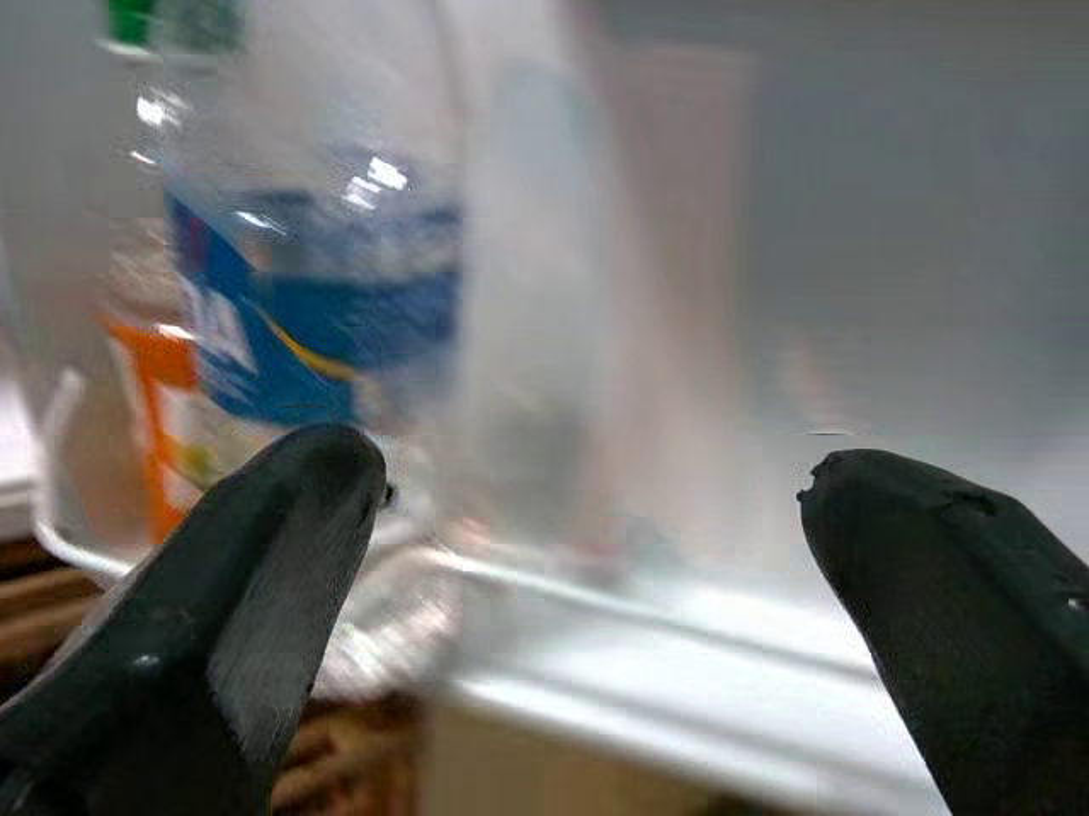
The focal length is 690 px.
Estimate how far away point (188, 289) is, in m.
0.159
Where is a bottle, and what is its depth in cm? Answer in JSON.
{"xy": [342, 279], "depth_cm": 14.8}
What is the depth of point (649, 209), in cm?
18.5
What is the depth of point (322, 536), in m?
0.080
